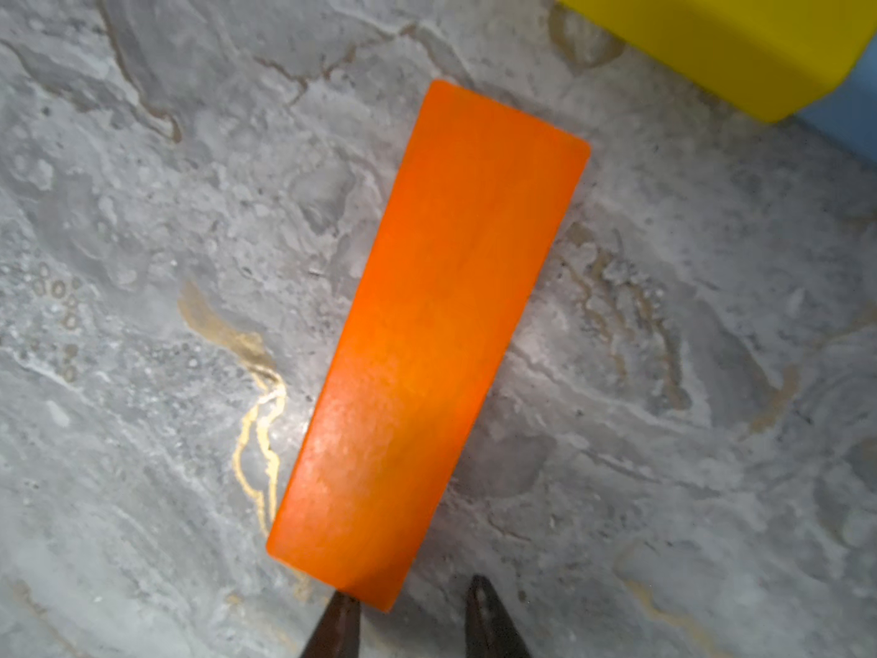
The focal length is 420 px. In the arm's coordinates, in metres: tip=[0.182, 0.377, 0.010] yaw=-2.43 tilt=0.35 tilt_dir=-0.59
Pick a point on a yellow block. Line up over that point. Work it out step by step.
Yellow block: at (742, 59)
Going straight down, the gripper lands at: (422, 597)
Gap right in the image ≈ 0.051 m
Gap up in the image ≈ 0.100 m
Image right, in the arm's axes = (cos(yaw), sin(yaw)) = (cos(-2.43), sin(-2.43)) = (-0.757, -0.653)
Image up, in the arm's axes = (-sin(yaw), cos(yaw)) = (0.653, -0.757)
Move = gap right × image right + gap up × image up = 0.051 × (-0.757, -0.653) + 0.100 × (0.653, -0.757) = (0.027, -0.109) m
New position = tip + move = (0.182, 0.377) + (0.027, -0.109) = (0.209, 0.268) m
Distance to move = √(0.027² + (-0.109)²) = 0.112 m
Lined up already (within 0.02 m)? 0.112 ≥ 0.02, so no
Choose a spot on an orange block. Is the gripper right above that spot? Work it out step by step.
Orange block: at (438, 335)
Going straight down, the gripper lands at: (422, 597)
Gap right in the image ≈ 0.004 m
Gap up in the image ≈ 0.058 m
Image right, in the arm's axes = (cos(yaw), sin(yaw)) = (cos(-2.43), sin(-2.43)) = (-0.757, -0.653)
Image up, in the arm's axes = (-sin(yaw), cos(yaw)) = (0.653, -0.757)
Move = gap right × image right + gap up × image up = 0.004 × (-0.757, -0.653) + 0.058 × (0.653, -0.757) = (0.035, -0.047) m
New position = tip + move = (0.182, 0.377) + (0.035, -0.047) = (0.217, 0.330) m
Distance to move = √(0.035² + (-0.047)²) = 0.059 m
Lined up (within 0.02 m)? 0.059 ≥ 0.02, so no
